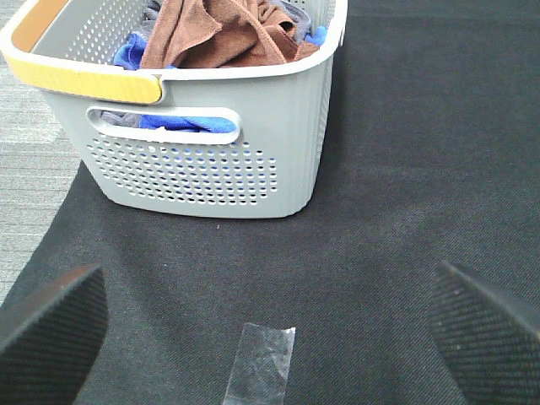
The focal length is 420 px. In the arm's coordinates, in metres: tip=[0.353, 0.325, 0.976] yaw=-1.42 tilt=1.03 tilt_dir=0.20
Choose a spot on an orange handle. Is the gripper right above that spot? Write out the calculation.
Orange handle: pixel (77, 72)
Where the gripper would land: below the picture
Offset right in the picture: about -0.136 m
Offset up in the picture: about 0.192 m
Picture right, in the arm's axes = (cos(yaw), sin(yaw)) = (cos(-1.42), sin(-1.42)) = (0.150, -0.989)
Picture up, in the arm's axes = (-sin(yaw), cos(yaw)) = (0.989, 0.150)
Move = offset right * picture right + offset up * picture up = -0.136 * (0.150, -0.989) + 0.192 * (0.989, 0.150) = (0.169, 0.163) m
New position = tip + move = (0.353, 0.325) + (0.169, 0.163) = (0.522, 0.488) m
Distance to move = sqrt(0.169^2 + 0.163^2) = 0.235 m
Lined up (within 0.02 m)? 0.235 >= 0.02, so no
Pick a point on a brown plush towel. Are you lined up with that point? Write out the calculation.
Brown plush towel: pixel (220, 33)
Where the gripper would land: below the picture
Offset right in the picture: about -0.058 m
Offset up in the picture: about 0.359 m
Picture right, in the arm's axes = (cos(yaw), sin(yaw)) = (cos(-1.42), sin(-1.42)) = (0.150, -0.989)
Picture up, in the arm's axes = (-sin(yaw), cos(yaw)) = (0.989, 0.150)
Move = offset right * picture right + offset up * picture up = -0.058 * (0.150, -0.989) + 0.359 * (0.989, 0.150) = (0.346, 0.111) m
New position = tip + move = (0.353, 0.325) + (0.346, 0.111) = (0.699, 0.436) m
Distance to move = sqrt(0.346^2 + 0.111^2) = 0.363 m
Lined up (within 0.02 m)? 0.363 >= 0.02, so no
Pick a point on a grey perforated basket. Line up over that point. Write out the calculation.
Grey perforated basket: pixel (210, 159)
Where the gripper would land: below the picture
Offset right in the picture: about -0.056 m
Offset up in the picture: about 0.184 m
Picture right, in the arm's axes = (cos(yaw), sin(yaw)) = (cos(-1.42), sin(-1.42)) = (0.150, -0.989)
Picture up, in the arm's axes = (-sin(yaw), cos(yaw)) = (0.989, 0.150)
Move = offset right * picture right + offset up * picture up = -0.056 * (0.150, -0.989) + 0.184 * (0.989, 0.150) = (0.174, 0.083) m
New position = tip + move = (0.353, 0.325) + (0.174, 0.083) = (0.527, 0.408) m
Distance to move = sqrt(0.174^2 + 0.083^2) = 0.193 m
Lined up before the move (within 0.02 m)? 0.193 >= 0.02, so no
